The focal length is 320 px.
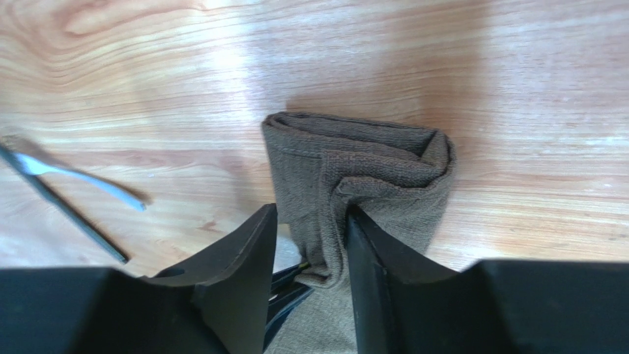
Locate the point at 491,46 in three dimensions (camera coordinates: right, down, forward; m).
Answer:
(0.068, -0.048, 0.118)

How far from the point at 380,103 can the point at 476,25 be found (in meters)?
0.047

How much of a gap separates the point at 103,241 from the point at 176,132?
0.687 feet

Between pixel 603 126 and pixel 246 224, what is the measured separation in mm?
140

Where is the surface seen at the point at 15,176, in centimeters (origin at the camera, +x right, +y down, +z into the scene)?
(-31.9, 0.0, 33.9)

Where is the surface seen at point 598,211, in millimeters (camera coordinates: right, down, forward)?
(125, 16, 136)

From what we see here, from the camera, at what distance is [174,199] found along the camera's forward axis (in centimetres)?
25.0

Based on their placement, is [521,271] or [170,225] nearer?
[521,271]

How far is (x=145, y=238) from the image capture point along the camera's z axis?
305 millimetres

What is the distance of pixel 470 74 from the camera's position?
126 mm

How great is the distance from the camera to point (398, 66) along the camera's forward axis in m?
0.134

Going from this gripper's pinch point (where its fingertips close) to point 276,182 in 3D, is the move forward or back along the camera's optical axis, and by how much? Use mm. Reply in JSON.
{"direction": "forward", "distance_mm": 27}

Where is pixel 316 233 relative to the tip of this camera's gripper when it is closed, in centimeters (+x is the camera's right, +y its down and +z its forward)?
(0.4, 1.5, 2.9)

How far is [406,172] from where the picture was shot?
0.137 metres

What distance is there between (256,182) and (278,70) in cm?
7.7

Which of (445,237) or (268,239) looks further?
(445,237)

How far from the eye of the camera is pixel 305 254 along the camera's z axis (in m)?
0.196

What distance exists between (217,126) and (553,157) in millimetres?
170

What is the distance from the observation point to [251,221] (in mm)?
122

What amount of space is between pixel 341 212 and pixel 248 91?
0.081m

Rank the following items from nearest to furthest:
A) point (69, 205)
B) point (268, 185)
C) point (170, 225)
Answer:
1. point (268, 185)
2. point (170, 225)
3. point (69, 205)

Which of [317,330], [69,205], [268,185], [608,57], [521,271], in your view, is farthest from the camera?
[69,205]

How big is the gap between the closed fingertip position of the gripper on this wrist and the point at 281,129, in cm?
4.5

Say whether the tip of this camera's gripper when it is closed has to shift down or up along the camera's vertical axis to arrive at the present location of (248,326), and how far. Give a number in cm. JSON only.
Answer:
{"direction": "down", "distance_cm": 2.4}

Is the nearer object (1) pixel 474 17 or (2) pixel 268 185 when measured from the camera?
(1) pixel 474 17

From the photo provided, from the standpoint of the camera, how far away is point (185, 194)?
242 millimetres

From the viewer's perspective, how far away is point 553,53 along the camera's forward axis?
11.2cm
